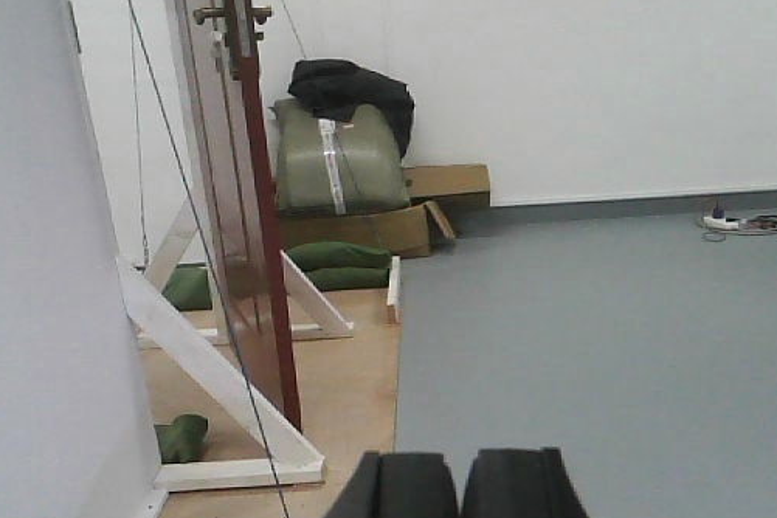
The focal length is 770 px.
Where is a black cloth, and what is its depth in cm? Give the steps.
Location: (331, 87)
Edges: (293, 69), (411, 124)
Size in pixels = sqrt((411 - 293)^2 + (124 - 69)^2) = 130 px
Actual size ≈ 61.6 cm
Depth = focal length * actual size / size in pixels = 770 * 61.6 / 130 = 364.9 cm
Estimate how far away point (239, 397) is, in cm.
175.5
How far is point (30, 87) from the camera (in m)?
1.320
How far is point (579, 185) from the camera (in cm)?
416.6
